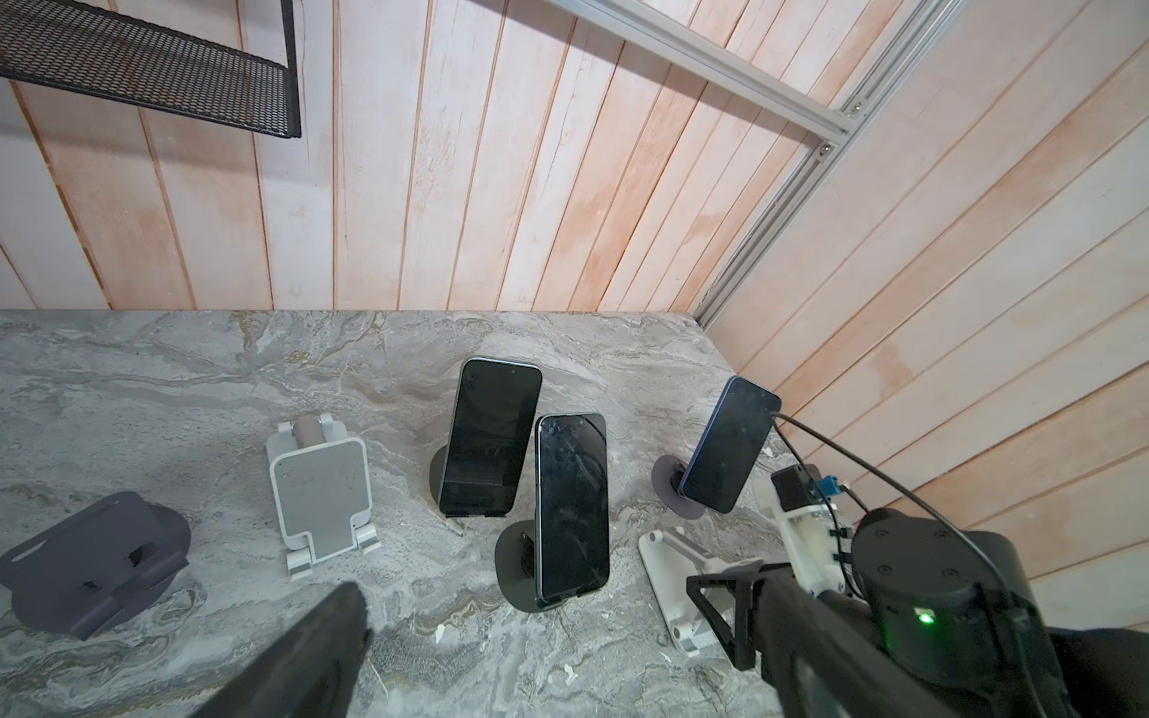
Question: Estimate the width of the blue-edged phone near (736,432): is it above 10cm? True or false?
Answer: false

Question: The blue-edged phone near (736,432) needs to end up where the grey round-based stand near (668,469) is; how far left/right, up/down and forward/back should it go by the camera's axes? (in centimetres) Round it.
Answer: left: 6cm, down: 6cm, forward: 8cm

Question: With the blue-edged phone near (736,432) as the reference, is the round dark phone stand near (516,539) to its left or right in the image?
Answer: left

